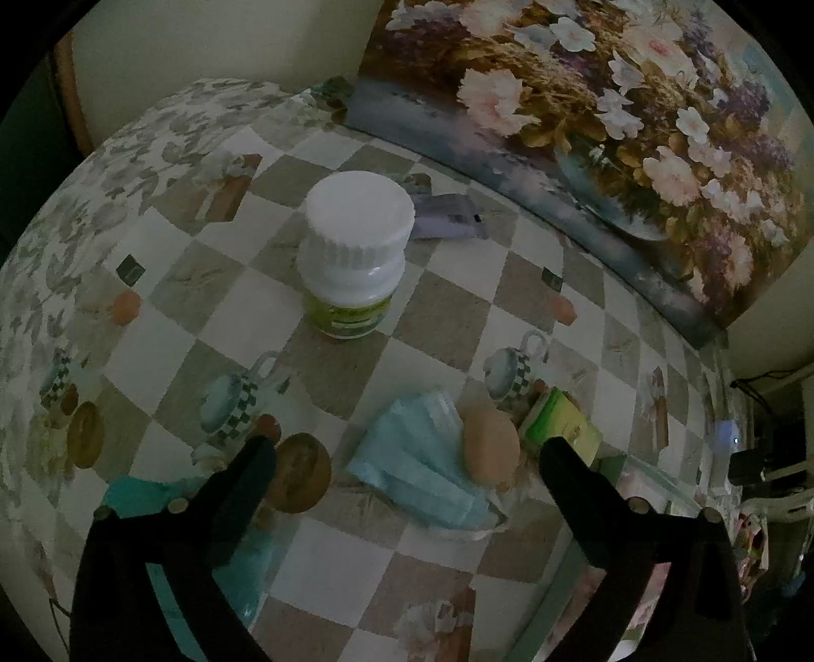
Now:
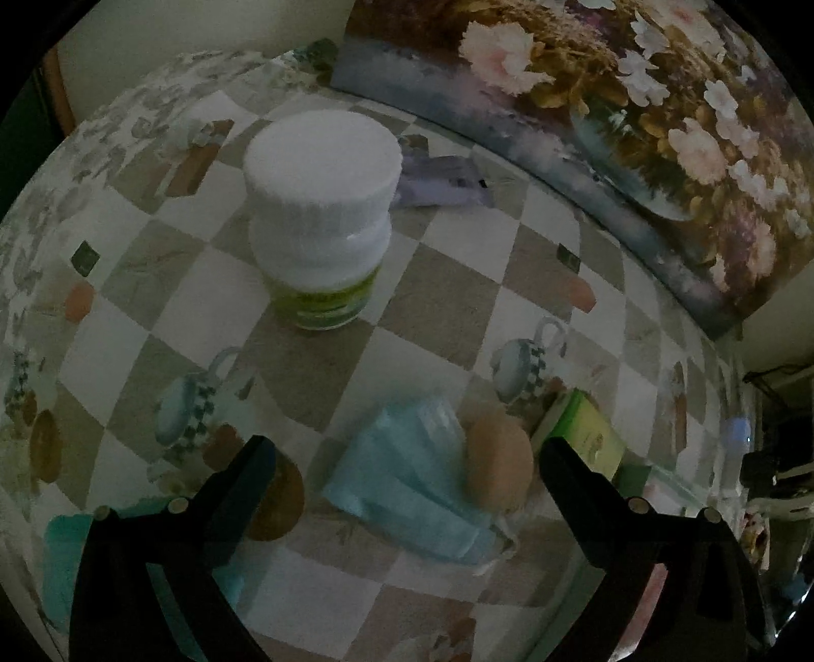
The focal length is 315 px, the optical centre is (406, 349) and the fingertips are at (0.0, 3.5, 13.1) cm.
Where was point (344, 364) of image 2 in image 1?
[365, 367]
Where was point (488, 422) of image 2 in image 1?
[480, 412]
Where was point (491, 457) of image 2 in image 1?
[482, 439]
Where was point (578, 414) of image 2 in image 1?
[556, 408]
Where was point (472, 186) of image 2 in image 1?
[468, 221]
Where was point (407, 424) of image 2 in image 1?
[416, 412]
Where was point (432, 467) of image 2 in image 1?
[436, 446]
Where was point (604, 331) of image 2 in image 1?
[584, 341]
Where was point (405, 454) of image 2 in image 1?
[414, 435]
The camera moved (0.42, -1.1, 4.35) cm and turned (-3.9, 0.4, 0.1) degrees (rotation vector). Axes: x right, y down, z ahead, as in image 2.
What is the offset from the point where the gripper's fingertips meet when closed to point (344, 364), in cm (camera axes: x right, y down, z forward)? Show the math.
Same point in image 1: (365, 367)
Lens distortion: small
With the camera's turn undone = (365, 367) rotated by (3.9, -0.4, -0.1) degrees = (363, 346)
Shift in x = 363 − 344 = 19 px
Pixels from centre = 363 − 406 = -43 px
Depth = (focal length × move right − pixels from centre × move ahead) ÷ shift = (315 × 0.42 − (-43) × 4.35) ÷ 19 = (132.3 − (-187.05)) ÷ 19 = 319.35 ÷ 19 = 16.8 cm
Right of the camera = (x − centre x) × depth ÷ focal length = (344 − 406) × 16.8 ÷ 315 = -3.3 cm
Down from the camera = (y − centre y) × depth ÷ focal length = (364 − 349) × 16.8 ÷ 315 = 0.8 cm
Offset = (right, down, depth) − fingertips = (-3.3, 0.8, 16.8) − (0.0, 3.5, 13.1) = (-3.3, -2.7, 3.7) cm
Would closing now pinch that exact spot? no
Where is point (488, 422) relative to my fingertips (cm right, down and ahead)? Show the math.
Same point in image 1: (480, 412)
Lens distortion: small
With the camera's turn undone = (480, 412) rotated by (3.9, -0.4, -0.1) degrees = (477, 390)
Shift in y = 390 − 422 = -32 px
Pixels from centre = 390 − 349 = 41 px
Depth = (focal length × move down − pixels from centre × move ahead) ÷ shift = (315 × (-1.1) − 41 × 4.35) ÷ (-32) = (-346.5 − 178.35) ÷ (-32) = -524.85 ÷ (-32) = 16.4 cm
Right of the camera ≈ 4.5 cm
Down from the camera ≈ 3.9 cm
Offset = (right, down, depth) − fingertips = (4.5, 3.9, 16.4) − (0.0, 3.5, 13.1) = (4.5, 0.4, 3.3) cm
Would closing now pinch that exact spot? no
